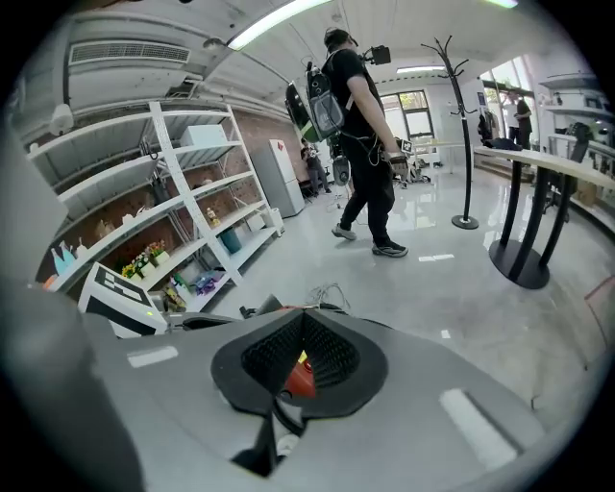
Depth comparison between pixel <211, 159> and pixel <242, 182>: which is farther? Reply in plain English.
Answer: Out of pixel <211, 159> and pixel <242, 182>, the one further from the camera is pixel <242, 182>.
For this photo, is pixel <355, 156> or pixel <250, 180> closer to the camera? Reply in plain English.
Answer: The nearer to the camera, of pixel <355, 156> and pixel <250, 180>, is pixel <355, 156>.
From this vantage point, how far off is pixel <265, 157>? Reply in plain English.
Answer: In camera coordinates, pixel <265, 157> has a depth of 2.34 metres.
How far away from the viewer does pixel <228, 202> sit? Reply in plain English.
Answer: In this image, the depth of pixel <228, 202> is roughly 2.05 metres.
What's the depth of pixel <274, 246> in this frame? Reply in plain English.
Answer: Pixel <274, 246> is at a depth of 1.95 metres.
